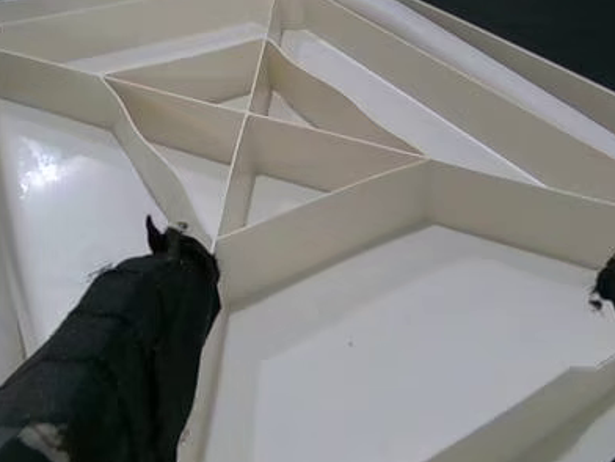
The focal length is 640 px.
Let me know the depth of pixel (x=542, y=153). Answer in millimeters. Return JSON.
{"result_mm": 306}
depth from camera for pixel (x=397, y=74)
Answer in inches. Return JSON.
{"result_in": 15.5}
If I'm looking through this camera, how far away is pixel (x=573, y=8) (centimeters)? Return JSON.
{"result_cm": 51.2}
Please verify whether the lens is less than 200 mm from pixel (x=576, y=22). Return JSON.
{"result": false}
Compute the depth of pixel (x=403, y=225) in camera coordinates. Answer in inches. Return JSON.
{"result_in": 10.9}
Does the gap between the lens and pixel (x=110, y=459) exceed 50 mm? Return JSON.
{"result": true}
